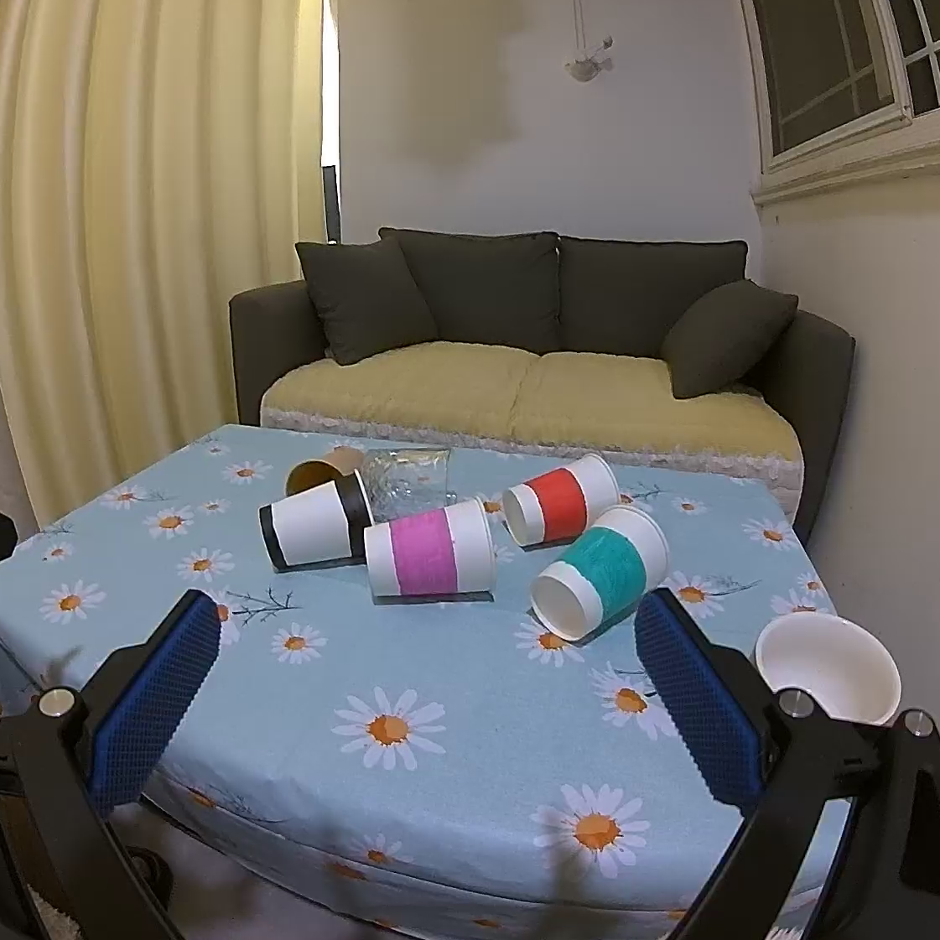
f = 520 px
[request] Relative to the light blue daisy cloth seen at column 450, row 773, is the black-banded white paper cup seen at column 319, row 524 closer to or farther from the camera?
[reply] Farther.
[request] With the light blue daisy cloth seen at column 450, row 773 as the fixed target, is the teal-banded cup seen at column 618, row 562 moved down or up in the image?
[reply] Down.
[request] The light blue daisy cloth seen at column 450, row 773 won't move. To reach it, does the black-banded white paper cup seen at column 319, row 524 go up or down in the image?
[reply] Down.
[request] Is the black-banded white paper cup seen at column 319, row 524 too wide for fingers limited to a 0.1 meters opening?
[reply] No.
[request] Relative position in the image: is the teal-banded cup seen at column 618, row 562 right or left of the light blue daisy cloth seen at column 450, row 773?
[reply] Right.
[request] Across the image, toward the black-banded white paper cup seen at column 319, row 524, which way does the teal-banded cup seen at column 618, row 562 need to go? Left or right?
[reply] Left.
